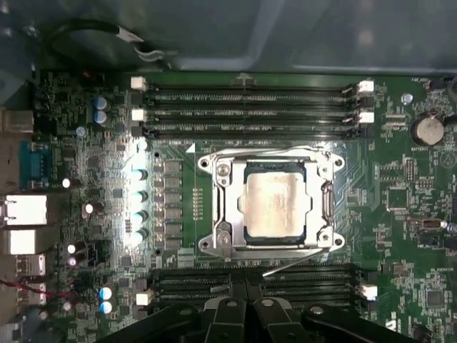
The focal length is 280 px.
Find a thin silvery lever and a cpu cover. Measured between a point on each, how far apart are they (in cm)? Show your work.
Thin silvery lever: at (275, 271), depth ≈ 19.6 cm
Cpu cover: at (228, 204), depth ≈ 19.0 cm
Offset across the image ≈ 5.7 cm
Depth offset = 19.6 - 19.0 = 0.6 cm
Total distance = √(offset across the image² + depth offset²) = √(5.7² + 0.6²) = 5.7 cm
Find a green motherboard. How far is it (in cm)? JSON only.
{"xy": [399, 214], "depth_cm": 20.4}
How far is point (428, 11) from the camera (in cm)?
12.8
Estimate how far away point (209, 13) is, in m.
0.134
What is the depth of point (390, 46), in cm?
16.2
